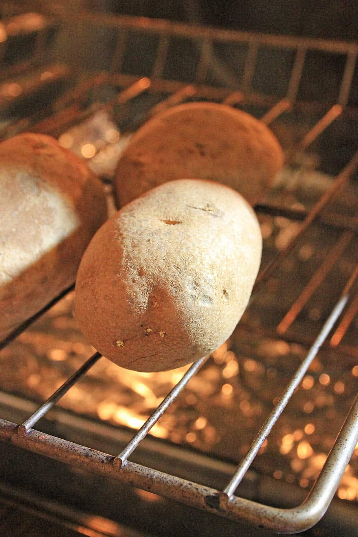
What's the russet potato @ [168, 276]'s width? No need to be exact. 7 centimeters
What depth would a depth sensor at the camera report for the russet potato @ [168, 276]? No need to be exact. 35 centimeters
